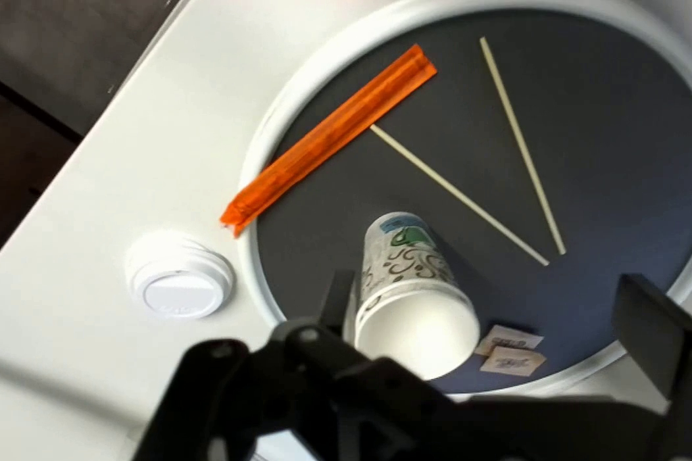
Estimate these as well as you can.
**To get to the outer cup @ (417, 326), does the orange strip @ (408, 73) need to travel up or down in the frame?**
down

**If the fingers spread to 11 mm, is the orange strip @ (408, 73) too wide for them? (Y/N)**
Y

